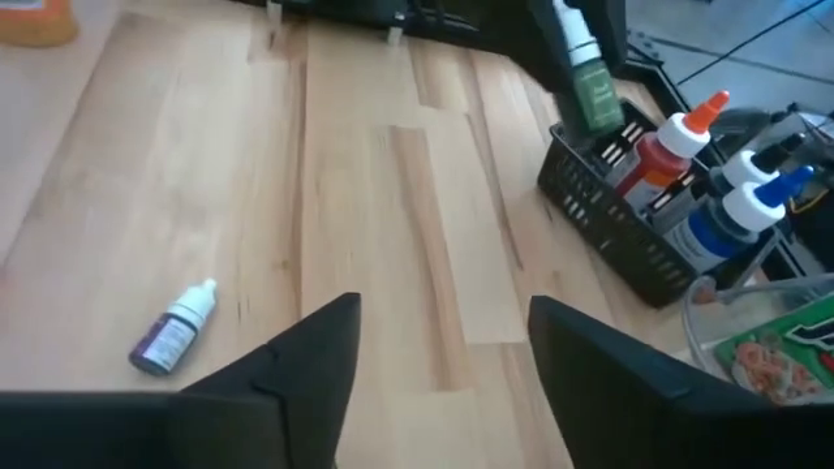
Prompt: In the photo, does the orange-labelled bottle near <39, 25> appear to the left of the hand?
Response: Yes.

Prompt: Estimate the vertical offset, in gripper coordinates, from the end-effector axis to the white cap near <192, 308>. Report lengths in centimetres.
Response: 5 cm down.

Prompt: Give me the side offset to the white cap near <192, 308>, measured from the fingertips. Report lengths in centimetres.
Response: 12 cm left.

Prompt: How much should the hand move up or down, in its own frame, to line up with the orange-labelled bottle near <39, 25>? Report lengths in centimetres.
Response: 9 cm up.

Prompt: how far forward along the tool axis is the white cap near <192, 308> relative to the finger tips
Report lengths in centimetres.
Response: 8 cm.

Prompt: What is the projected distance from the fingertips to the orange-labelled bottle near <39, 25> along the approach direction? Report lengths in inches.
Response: 8 in.

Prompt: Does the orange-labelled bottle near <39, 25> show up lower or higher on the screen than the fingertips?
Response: Higher.

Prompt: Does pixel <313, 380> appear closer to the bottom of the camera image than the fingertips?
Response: Yes.

